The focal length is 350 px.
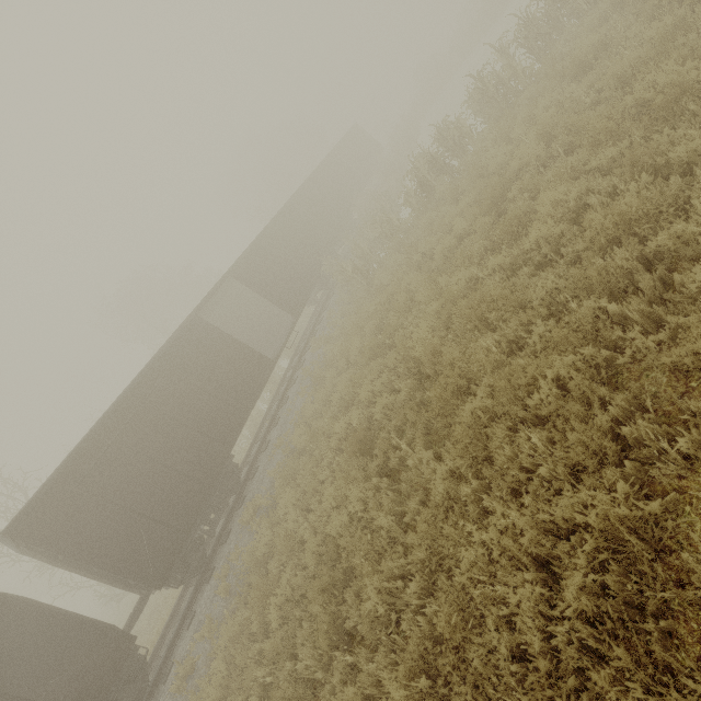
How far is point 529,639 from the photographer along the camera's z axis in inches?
109

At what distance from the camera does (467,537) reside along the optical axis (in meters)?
3.90

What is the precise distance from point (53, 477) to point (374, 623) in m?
8.76

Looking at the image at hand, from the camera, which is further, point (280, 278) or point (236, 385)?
point (280, 278)

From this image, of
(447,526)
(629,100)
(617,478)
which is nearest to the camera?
(617,478)

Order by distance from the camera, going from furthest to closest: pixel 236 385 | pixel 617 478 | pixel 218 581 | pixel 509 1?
pixel 509 1 > pixel 236 385 > pixel 218 581 > pixel 617 478

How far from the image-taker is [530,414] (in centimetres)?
414

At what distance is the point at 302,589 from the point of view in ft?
20.3

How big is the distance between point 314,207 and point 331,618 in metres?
21.3

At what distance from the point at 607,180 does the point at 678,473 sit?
422 cm

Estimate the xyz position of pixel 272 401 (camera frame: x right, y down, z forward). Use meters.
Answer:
(-3.55, 2.31, 15.90)

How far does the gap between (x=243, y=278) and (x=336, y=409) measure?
857cm

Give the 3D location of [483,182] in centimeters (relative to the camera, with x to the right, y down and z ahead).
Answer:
(343, -433, 903)

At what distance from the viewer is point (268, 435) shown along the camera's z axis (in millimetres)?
13422

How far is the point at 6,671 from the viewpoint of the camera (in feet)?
22.4

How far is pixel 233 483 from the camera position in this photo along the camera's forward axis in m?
11.4

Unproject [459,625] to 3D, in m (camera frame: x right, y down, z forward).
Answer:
(0.98, 2.49, 3.16)

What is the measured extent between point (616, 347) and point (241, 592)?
9.14m

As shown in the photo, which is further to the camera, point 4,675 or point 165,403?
point 165,403

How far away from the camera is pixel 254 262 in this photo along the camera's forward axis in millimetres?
16406

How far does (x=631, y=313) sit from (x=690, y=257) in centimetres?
95

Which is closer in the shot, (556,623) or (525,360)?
(556,623)

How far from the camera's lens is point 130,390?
34.8 ft
